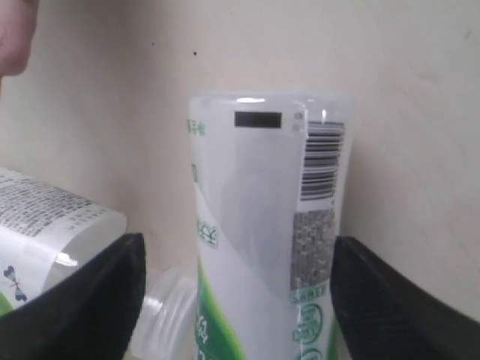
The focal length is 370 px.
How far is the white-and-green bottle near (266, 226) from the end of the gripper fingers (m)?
0.014 meters
